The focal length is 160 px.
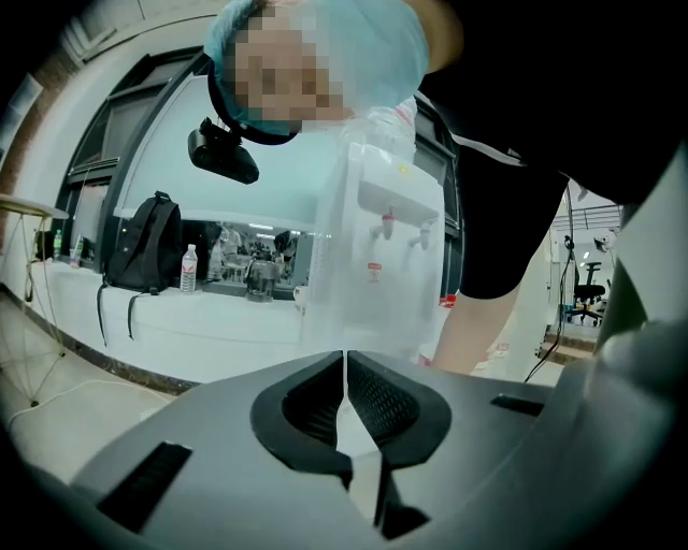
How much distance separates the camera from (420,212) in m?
0.414

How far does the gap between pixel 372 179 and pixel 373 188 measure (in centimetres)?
2.0

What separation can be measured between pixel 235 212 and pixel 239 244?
213mm

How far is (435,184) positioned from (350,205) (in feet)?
1.029

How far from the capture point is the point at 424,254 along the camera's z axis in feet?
1.424

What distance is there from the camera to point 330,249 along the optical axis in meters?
0.388

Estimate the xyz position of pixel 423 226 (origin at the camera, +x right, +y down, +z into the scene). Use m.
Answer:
(0.228, -0.136, 0.433)

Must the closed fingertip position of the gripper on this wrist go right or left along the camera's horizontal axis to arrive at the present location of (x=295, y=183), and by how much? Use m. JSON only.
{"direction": "left", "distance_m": 0.345}

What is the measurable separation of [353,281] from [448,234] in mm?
1561

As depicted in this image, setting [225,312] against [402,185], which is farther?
[225,312]

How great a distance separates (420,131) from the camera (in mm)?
1307

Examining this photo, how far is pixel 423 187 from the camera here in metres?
0.402

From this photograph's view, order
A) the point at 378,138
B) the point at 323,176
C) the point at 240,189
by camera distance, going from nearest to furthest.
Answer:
the point at 378,138
the point at 240,189
the point at 323,176

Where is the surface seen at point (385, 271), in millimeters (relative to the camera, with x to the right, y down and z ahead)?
(104, -4, 405)

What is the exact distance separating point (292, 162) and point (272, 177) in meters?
0.186

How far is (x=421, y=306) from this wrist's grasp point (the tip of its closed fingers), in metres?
0.398

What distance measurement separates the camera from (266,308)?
0.679 m

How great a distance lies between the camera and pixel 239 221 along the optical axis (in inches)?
34.77

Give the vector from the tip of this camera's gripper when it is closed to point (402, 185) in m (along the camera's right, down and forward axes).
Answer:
(0.141, -0.279, 0.263)

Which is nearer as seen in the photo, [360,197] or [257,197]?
[360,197]

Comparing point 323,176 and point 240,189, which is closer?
point 240,189

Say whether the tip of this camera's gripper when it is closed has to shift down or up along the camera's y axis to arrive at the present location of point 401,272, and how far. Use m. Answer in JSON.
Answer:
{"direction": "up", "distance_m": 0.055}

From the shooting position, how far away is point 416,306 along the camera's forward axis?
1.424 feet

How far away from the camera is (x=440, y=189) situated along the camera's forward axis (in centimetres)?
43.8

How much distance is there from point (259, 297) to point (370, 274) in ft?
1.969

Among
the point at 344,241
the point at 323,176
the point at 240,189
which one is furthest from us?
the point at 323,176

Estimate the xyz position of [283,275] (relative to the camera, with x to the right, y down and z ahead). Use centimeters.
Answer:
(-43.1, 1.9, 109.5)
